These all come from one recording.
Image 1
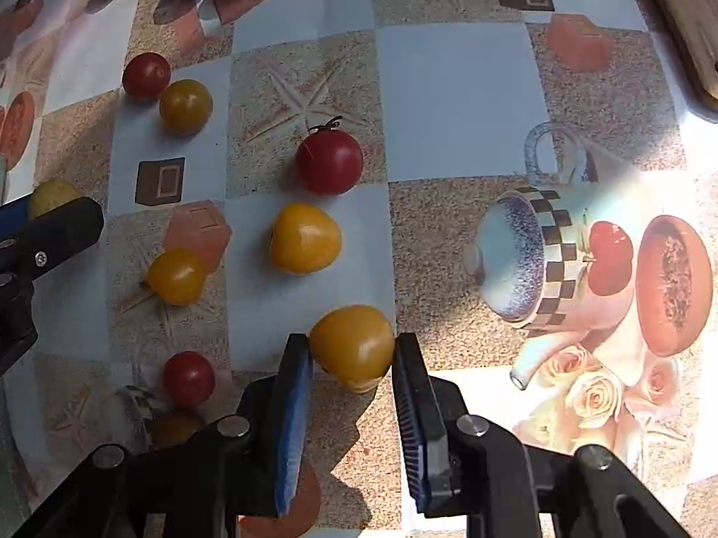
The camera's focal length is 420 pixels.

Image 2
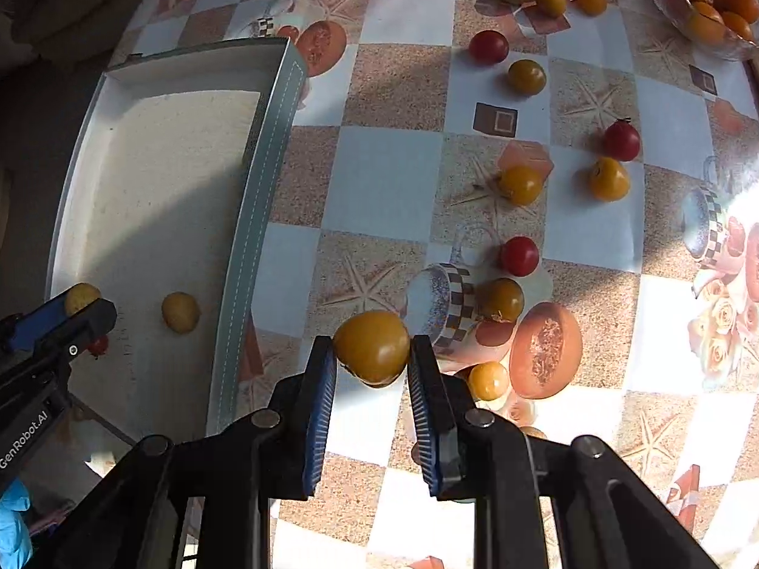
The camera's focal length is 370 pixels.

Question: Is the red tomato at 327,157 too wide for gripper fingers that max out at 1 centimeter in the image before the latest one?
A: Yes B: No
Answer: A

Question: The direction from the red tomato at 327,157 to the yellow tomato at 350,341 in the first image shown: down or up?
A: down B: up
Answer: A

